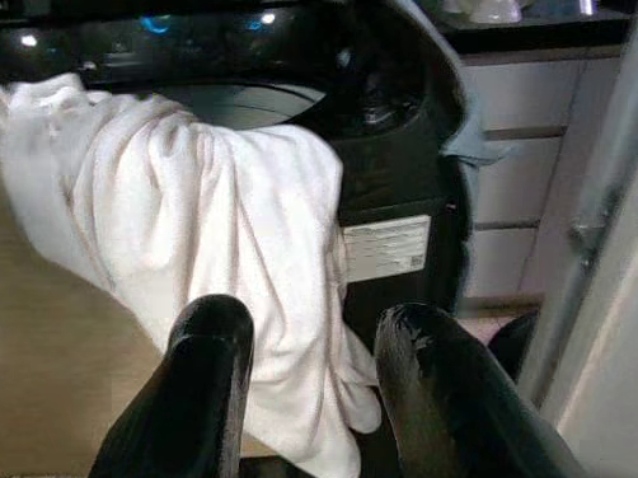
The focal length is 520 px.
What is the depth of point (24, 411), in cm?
41.5
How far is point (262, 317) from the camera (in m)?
0.33
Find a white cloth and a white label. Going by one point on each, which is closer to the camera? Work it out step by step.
White cloth: at (168, 207), depth ≈ 31.1 cm
White label: at (389, 248), depth ≈ 37.0 cm
Comparison: 31.1 < 37.0
Closer to the camera: white cloth
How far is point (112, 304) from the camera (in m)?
0.36
